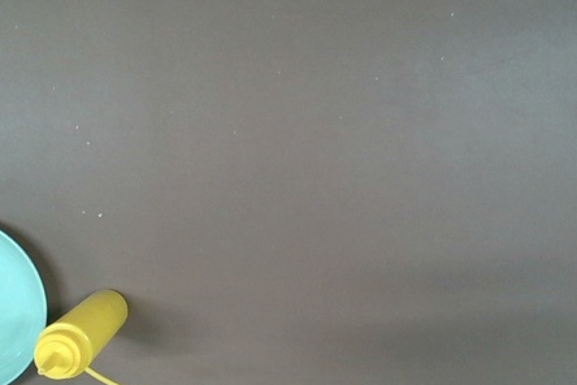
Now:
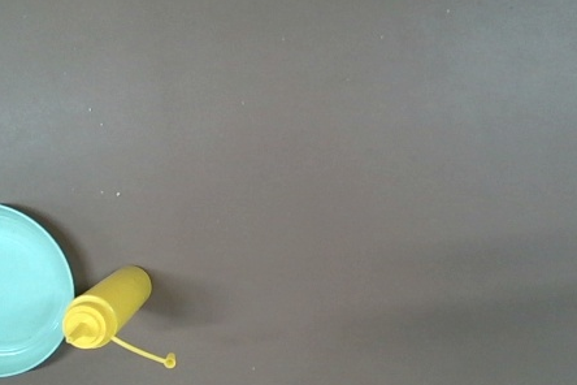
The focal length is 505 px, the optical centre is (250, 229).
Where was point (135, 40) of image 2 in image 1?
[129, 61]
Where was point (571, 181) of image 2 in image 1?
[550, 232]
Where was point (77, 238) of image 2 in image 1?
[53, 258]
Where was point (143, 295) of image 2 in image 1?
[119, 322]
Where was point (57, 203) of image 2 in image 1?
[36, 220]
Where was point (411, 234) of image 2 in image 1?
[393, 275]
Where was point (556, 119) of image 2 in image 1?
[540, 171]
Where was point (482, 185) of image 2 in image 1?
[466, 230]
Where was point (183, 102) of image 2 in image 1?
[174, 127]
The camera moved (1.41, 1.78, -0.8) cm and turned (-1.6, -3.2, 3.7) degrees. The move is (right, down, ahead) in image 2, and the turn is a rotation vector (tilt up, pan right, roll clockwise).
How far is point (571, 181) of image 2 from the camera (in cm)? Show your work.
Match in image 1: (550, 232)
Lens distortion: small
Without the rotation = (550, 232) rotated by (1.6, 3.2, -3.7) degrees = (589, 197)
Disparity in x = 589 - 571 = 18 px
Pixels from centre = 589 - 250 = 339 px
Depth = (focal length × move right - pixels from centre × move ahead) / disparity = (505 × 1.41 - 339 × (-0.8)) / 18 = (712.05 - (-271.2)) / 18 = 983.25 / 18 = 54.6 cm
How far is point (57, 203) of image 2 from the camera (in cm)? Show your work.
Match in image 1: (36, 220)
Lens distortion: small
Without the rotation = (36, 220) rotated by (1.6, 3.2, -3.7) degrees = (68, 219)
Disparity in y = 219 - 203 = 16 px
Pixels from centre = 219 - 229 = -10 px
Depth = (focal length × move down - pixels from centre × move ahead) / disparity = (505 × 1.78 - (-10) × (-0.8)) / 16 = (898.9 - 8) / 16 = 890.9 / 16 = 55.7 cm
